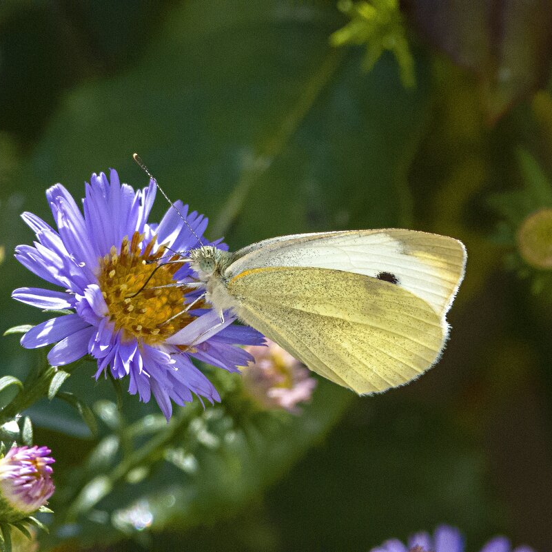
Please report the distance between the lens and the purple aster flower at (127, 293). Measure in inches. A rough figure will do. About 5 in
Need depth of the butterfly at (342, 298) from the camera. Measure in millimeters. About 149 mm
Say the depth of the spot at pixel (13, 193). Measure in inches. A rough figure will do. About 7 in
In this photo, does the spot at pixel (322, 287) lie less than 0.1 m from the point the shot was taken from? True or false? False
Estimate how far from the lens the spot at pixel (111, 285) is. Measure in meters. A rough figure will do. About 0.13 m
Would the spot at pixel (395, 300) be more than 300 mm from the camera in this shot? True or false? False
